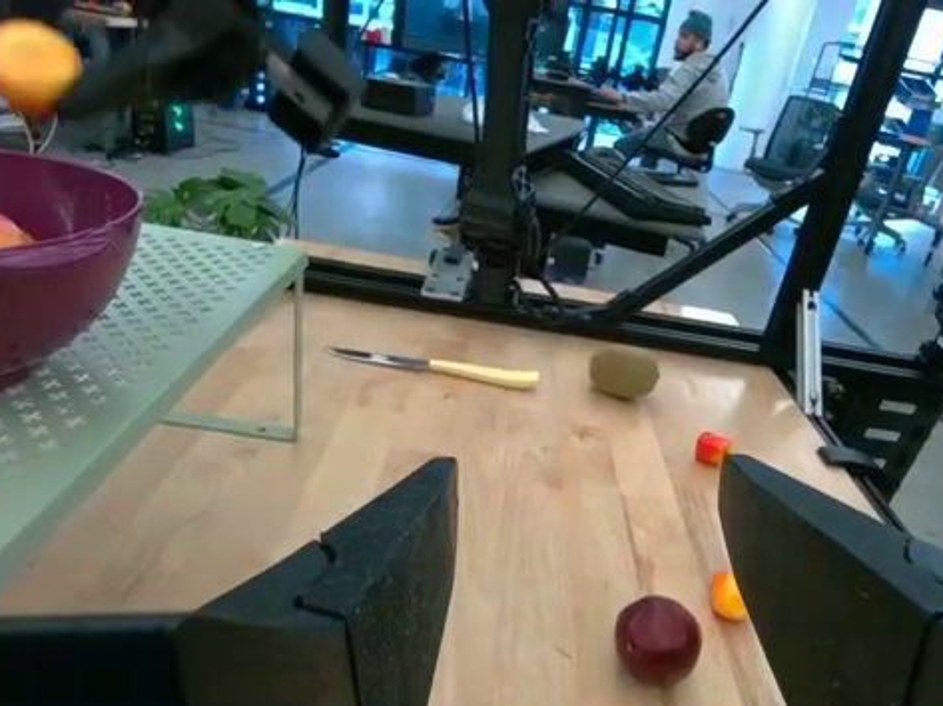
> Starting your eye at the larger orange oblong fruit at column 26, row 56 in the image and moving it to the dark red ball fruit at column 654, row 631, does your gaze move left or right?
right
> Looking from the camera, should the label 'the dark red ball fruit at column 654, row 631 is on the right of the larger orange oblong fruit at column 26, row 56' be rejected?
no
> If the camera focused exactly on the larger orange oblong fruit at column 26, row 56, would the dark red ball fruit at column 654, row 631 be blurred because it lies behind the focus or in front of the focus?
behind the focus
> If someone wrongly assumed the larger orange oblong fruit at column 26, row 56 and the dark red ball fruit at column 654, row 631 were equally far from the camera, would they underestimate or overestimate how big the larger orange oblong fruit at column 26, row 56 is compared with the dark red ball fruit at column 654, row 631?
overestimate
